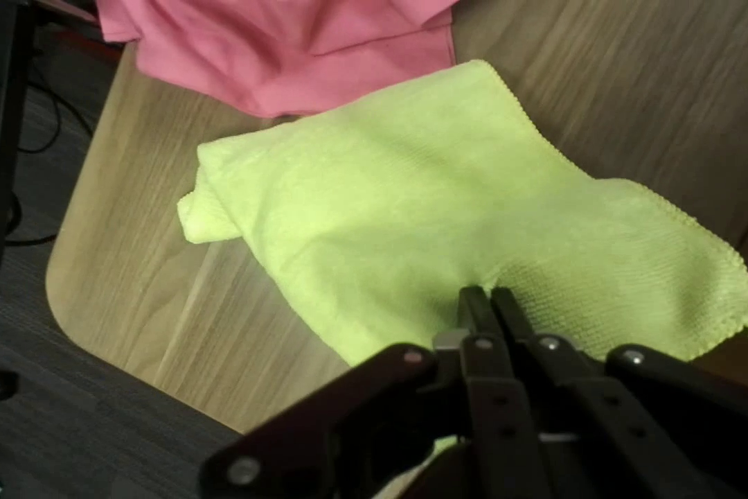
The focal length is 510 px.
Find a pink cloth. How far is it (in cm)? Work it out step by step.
Position in the image: (284, 56)
Edges: (136, 58), (453, 58)
Size in pixels = 453 − 136 = 317 px
Physical size ≈ 17.9 cm
Depth = focal length × physical size ÷ size in pixels = 510 × 17.9 ÷ 317 = 28.8 cm
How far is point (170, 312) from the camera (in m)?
0.353
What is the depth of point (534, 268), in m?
0.177
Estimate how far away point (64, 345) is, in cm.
120.1
